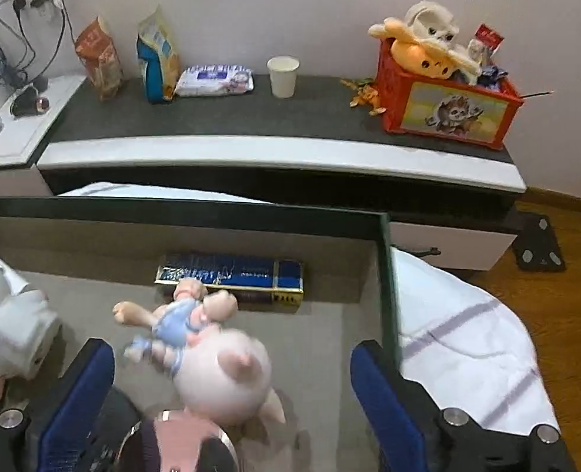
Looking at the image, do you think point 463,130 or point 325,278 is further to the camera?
point 463,130

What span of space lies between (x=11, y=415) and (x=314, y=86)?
3.153ft

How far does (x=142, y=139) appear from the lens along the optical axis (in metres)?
0.755

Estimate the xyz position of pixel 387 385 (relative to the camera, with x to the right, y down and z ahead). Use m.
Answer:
(0.027, 0.039, 0.089)

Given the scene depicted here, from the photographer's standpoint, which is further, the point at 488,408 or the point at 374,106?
the point at 374,106

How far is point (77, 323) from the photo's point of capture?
0.181m

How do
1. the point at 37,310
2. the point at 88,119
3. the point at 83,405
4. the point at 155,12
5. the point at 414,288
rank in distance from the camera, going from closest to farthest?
the point at 83,405 → the point at 37,310 → the point at 414,288 → the point at 155,12 → the point at 88,119

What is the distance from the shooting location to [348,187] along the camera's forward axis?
2.559 ft

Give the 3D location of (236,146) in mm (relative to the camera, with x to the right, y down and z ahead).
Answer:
(-110, -189, 745)

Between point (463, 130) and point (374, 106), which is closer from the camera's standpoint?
point (463, 130)

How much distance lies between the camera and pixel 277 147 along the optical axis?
74.9cm

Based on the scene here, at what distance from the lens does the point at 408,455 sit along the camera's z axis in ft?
0.233

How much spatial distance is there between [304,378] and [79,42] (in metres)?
0.931

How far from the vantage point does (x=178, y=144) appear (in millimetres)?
744

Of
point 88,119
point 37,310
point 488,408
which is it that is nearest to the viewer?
point 37,310

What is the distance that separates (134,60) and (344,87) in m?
0.590

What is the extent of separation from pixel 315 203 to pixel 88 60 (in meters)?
0.681

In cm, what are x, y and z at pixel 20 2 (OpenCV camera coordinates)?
(-71.6, -68.4, 64.7)

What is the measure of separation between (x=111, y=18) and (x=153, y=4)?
0.428ft

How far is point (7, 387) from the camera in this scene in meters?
0.150

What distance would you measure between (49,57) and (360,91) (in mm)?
909

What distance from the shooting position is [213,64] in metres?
0.914

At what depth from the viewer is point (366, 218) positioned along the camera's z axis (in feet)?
0.560
